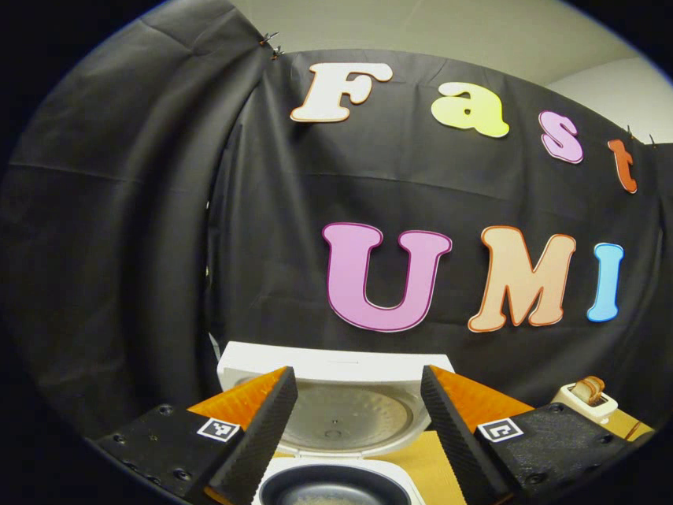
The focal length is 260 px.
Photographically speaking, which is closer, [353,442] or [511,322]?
[353,442]

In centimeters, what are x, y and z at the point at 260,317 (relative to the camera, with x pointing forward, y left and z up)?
(59.9, 19.6, -18.4)

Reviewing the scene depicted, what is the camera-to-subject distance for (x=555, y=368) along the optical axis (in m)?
0.463

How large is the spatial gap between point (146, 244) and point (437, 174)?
679 mm

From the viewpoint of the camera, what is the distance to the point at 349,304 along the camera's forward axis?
22.51 inches

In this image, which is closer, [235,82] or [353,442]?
[353,442]

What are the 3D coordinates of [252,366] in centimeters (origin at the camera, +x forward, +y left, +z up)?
(18.9, 7.5, -11.1)

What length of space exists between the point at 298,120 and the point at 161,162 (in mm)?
417

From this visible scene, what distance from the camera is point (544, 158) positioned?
47.5 centimetres

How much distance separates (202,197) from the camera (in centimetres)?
53.6

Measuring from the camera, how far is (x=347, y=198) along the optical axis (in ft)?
1.961

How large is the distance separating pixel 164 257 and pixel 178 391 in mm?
381

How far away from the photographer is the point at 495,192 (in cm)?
50.9

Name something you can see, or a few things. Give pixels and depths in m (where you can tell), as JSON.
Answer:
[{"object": "white toaster", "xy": [604, 412]}, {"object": "rice cooker", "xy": [335, 442], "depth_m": 0.248}, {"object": "wooden table", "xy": [438, 473]}]

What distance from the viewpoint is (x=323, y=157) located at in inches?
24.43

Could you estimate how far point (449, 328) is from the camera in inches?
20.77

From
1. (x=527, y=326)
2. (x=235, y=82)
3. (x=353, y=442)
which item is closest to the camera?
(x=353, y=442)
